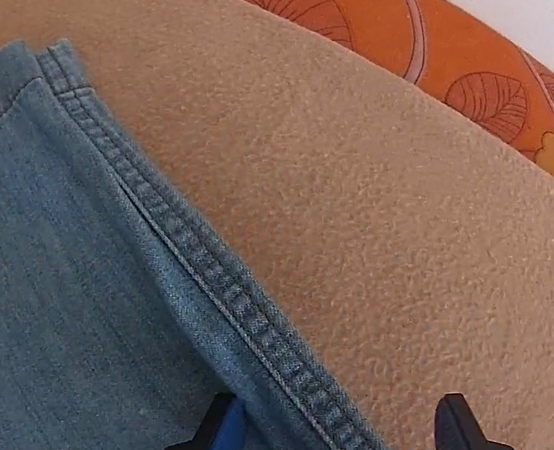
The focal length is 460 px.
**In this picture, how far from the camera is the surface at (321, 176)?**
I'd estimate 6.1 inches.

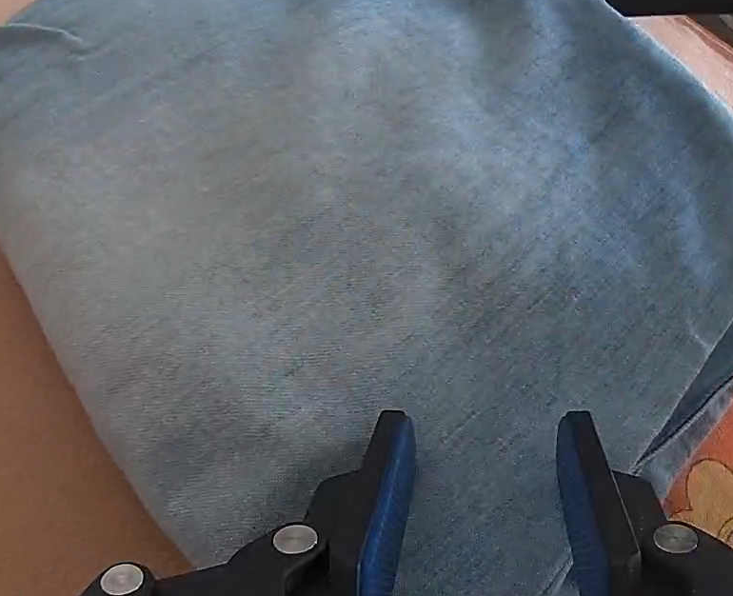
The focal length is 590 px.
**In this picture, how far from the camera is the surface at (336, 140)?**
I'd estimate 6.5 inches.

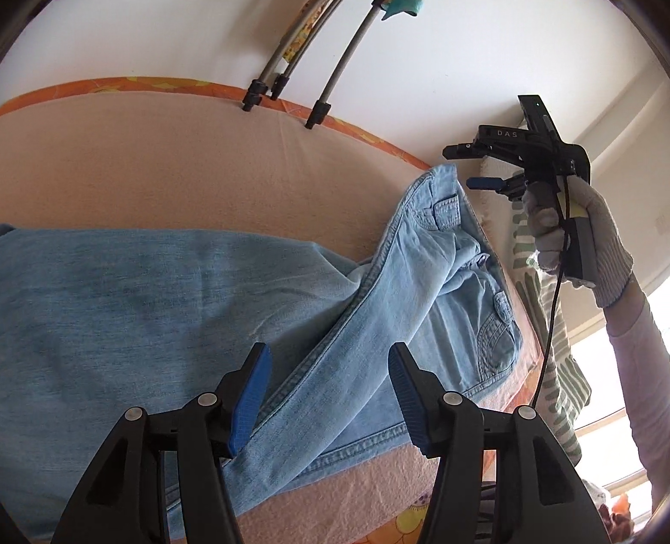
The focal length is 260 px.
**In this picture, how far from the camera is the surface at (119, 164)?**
I'd estimate 6.4 inches.

